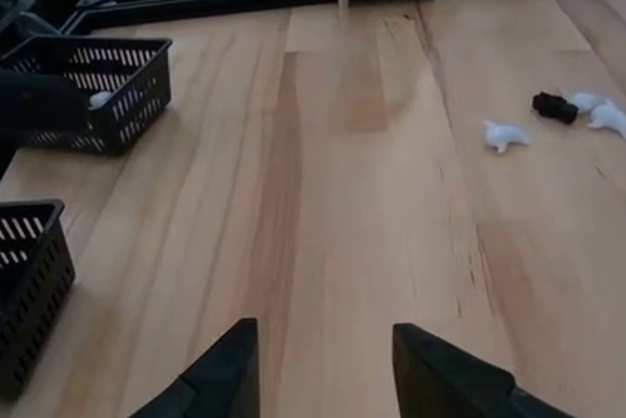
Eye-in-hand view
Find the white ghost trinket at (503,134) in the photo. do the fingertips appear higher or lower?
lower
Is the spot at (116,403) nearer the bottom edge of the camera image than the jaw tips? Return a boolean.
true
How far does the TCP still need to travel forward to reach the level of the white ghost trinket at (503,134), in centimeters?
25.9 cm
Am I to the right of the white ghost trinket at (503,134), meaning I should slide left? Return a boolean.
false
